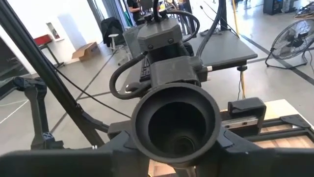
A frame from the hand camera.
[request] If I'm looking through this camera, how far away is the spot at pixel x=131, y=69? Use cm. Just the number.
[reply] 120.3
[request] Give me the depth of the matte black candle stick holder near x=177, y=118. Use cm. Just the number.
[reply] 8.9
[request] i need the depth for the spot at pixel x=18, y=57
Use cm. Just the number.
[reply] 523.9
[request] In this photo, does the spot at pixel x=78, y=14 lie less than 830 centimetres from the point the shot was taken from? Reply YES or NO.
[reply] YES
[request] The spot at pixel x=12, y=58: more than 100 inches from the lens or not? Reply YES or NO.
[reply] YES
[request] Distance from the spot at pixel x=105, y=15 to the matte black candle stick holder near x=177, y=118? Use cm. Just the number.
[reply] 543.0
